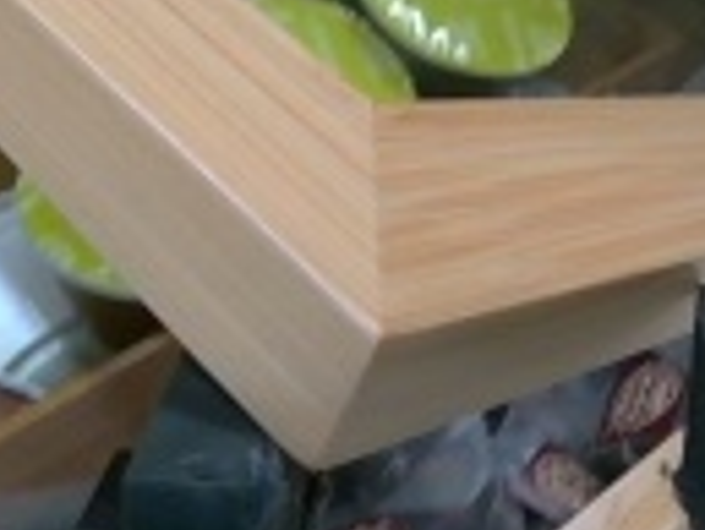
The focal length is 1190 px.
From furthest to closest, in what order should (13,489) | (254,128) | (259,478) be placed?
(13,489), (254,128), (259,478)

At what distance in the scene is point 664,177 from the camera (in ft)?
0.430

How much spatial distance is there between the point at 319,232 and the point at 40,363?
157 mm

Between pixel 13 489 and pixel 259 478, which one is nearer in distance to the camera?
pixel 259 478

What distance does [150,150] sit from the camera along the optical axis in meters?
0.091

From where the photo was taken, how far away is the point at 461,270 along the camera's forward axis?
0.290ft

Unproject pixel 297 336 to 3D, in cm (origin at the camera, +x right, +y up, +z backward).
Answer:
(-0.4, -0.5, -8.3)

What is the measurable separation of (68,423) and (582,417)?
0.322ft

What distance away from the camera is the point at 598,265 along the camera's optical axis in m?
0.098

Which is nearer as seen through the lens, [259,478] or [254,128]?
[259,478]

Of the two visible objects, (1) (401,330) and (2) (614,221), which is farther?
(2) (614,221)

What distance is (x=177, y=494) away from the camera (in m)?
0.072

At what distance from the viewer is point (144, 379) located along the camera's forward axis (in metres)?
0.200

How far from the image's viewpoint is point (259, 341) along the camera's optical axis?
0.086 metres

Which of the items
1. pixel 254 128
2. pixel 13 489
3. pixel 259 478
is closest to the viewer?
pixel 259 478

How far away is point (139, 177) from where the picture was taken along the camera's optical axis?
9.2 cm

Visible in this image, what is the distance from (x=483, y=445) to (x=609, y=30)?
0.122 meters

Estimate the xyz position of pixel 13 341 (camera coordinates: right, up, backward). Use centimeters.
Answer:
(-6.5, -1.5, -23.1)

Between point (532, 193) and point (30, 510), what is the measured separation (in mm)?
118

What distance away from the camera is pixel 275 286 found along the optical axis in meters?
0.084

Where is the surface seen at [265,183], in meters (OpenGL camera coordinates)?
(-0.006, 0.006, -0.088)
